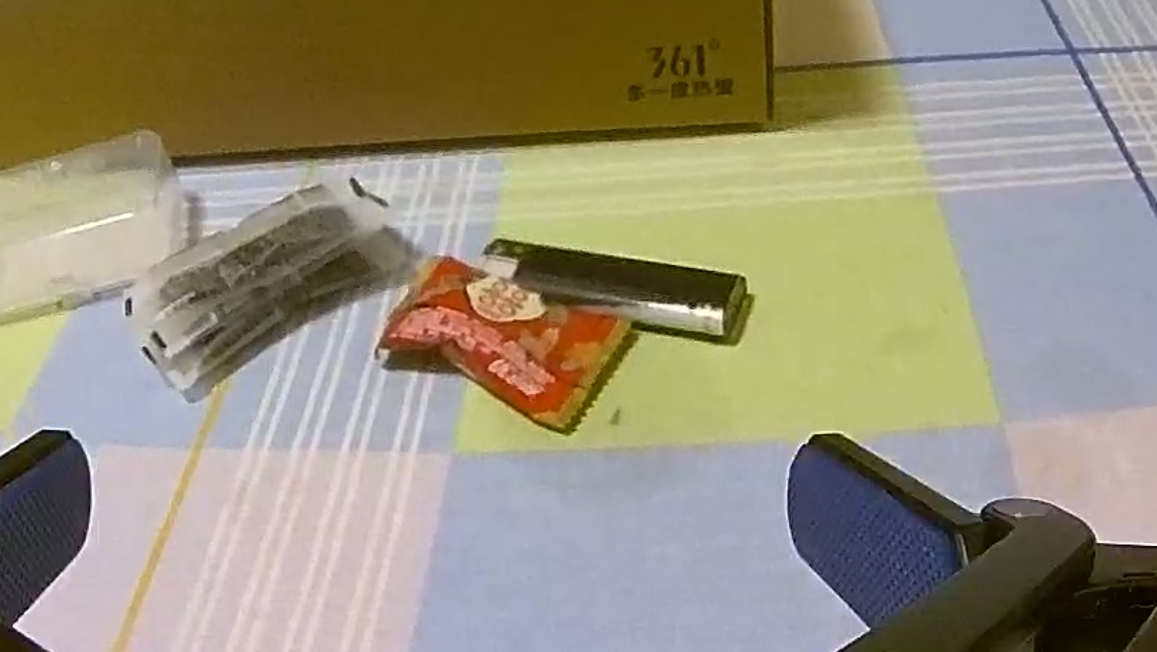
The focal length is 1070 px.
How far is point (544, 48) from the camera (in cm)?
36.1
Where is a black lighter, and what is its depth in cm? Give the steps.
Pixel: (622, 287)
Endpoints: (482, 270), (748, 311)
Size in the image = sqrt((748 - 482)^2 + (311 - 270)^2) = 269 px
Real size ≈ 8.2 cm
Depth = focal length * real size / size in the image = 1070 * 8.2 / 269 = 32.6 cm
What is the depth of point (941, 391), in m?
0.263
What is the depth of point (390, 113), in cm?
39.0
